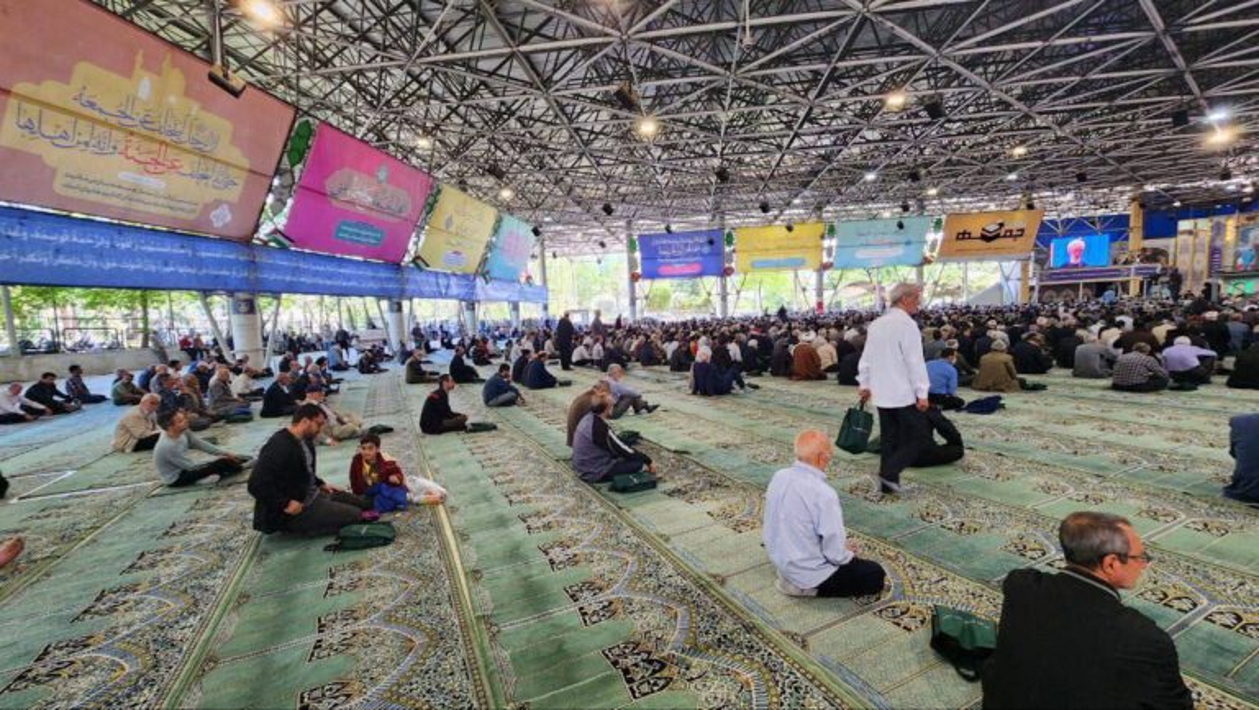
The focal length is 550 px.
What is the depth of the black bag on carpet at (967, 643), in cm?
209.2
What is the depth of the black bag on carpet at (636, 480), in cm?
435.5
